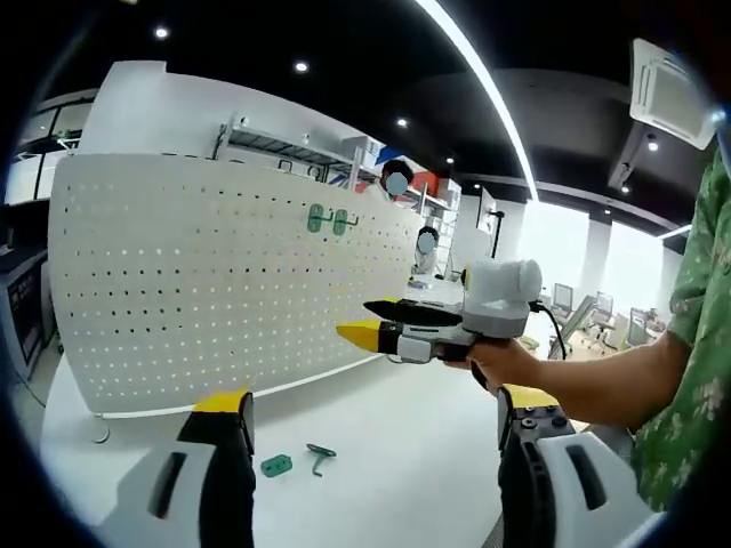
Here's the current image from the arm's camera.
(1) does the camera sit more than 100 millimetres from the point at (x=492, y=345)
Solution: Yes.
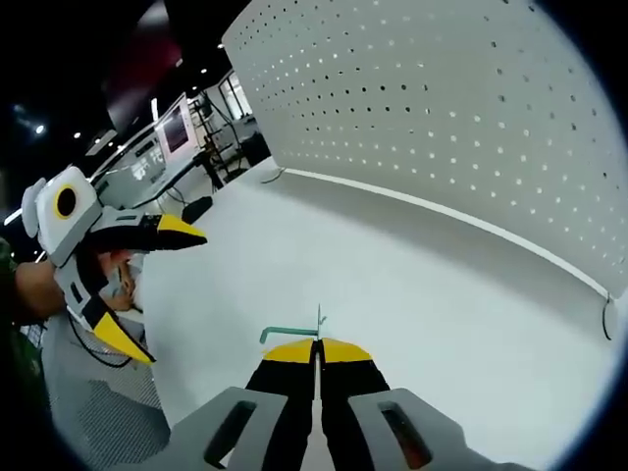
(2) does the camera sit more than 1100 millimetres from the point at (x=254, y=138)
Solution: Yes.
